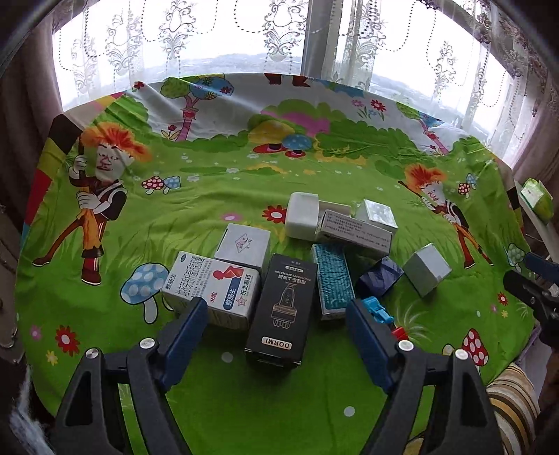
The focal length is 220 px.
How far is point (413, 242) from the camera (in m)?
0.25
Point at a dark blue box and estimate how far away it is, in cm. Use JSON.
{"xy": [379, 276], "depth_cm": 18.7}
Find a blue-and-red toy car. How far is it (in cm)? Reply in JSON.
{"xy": [380, 315], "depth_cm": 15.6}
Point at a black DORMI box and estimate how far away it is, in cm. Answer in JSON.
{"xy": [281, 307], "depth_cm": 14.6}
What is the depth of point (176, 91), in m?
0.35
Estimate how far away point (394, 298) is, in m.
0.20
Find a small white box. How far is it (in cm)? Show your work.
Position in the image: (243, 245)
Endpoints: (222, 239), (268, 252)
Size in the image = sqrt((268 - 222)^2 + (252 - 239)^2) = 48 px
Actual size: about 4.1 cm
Depth = focal length * actual size / size in the image = 220 * 4.1 / 48 = 18.8 cm
